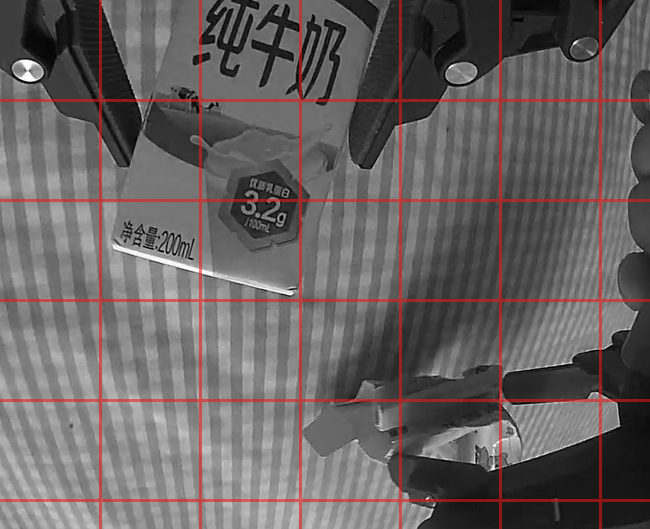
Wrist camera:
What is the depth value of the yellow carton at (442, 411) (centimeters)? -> 18.5 cm
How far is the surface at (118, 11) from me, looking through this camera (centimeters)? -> 11.8 cm
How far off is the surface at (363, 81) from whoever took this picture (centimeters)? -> 10.3 cm
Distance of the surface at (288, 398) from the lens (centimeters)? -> 20.1 cm
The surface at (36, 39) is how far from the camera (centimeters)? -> 6.0 cm
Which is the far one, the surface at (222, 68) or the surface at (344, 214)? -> the surface at (344, 214)
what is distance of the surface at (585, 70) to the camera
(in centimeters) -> 19.7 cm
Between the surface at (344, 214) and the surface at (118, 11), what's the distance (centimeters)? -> 11.5 cm
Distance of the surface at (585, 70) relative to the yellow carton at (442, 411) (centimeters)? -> 19.5 cm
